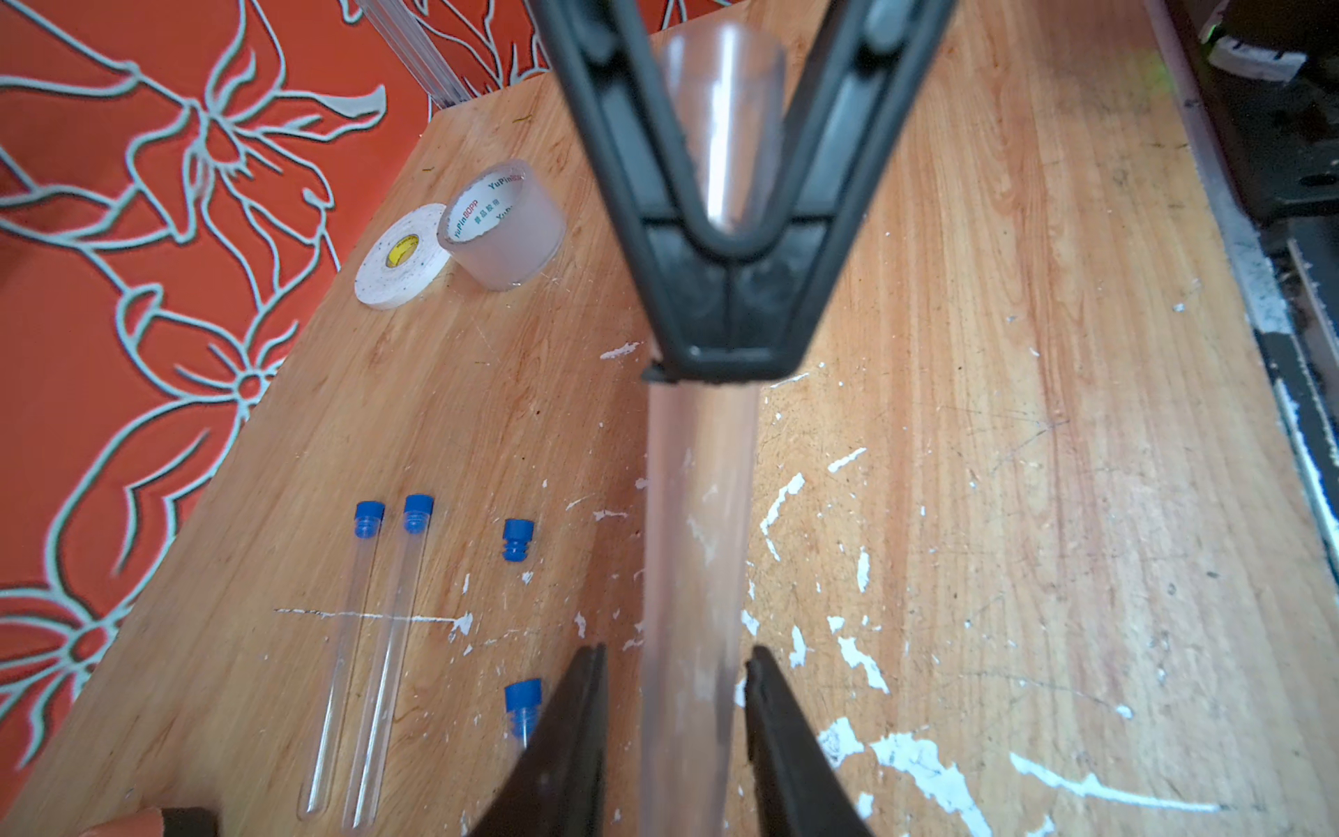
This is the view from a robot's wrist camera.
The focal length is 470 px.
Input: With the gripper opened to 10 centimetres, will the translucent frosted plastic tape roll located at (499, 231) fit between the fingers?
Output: Yes
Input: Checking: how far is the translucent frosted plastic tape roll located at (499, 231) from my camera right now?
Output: 35.6 centimetres
